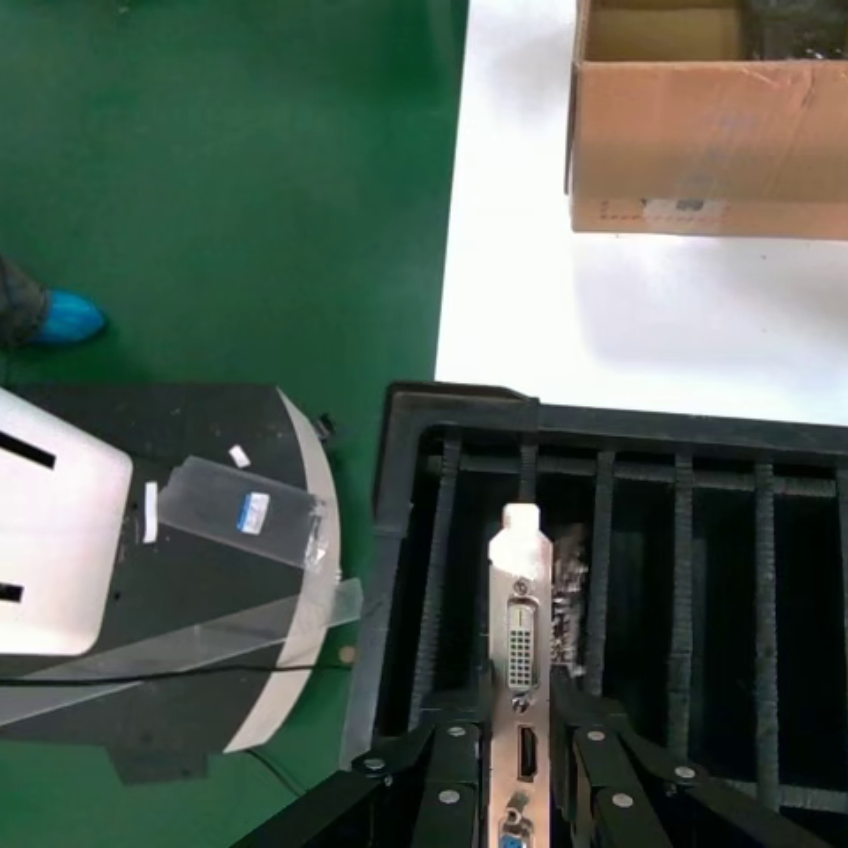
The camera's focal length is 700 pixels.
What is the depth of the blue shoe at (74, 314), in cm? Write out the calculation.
Physical size ≈ 9.5 cm
Edge pixels: (64, 343), (81, 297)
Apparent size = √((81 − 64)² + (343 − 297)²) = 49 px
Depth = focal length × physical size ÷ apparent size = 700 × 9.5 ÷ 49 = 135.7 cm
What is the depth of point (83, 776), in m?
1.11
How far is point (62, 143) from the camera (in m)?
1.53
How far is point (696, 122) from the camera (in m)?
0.42
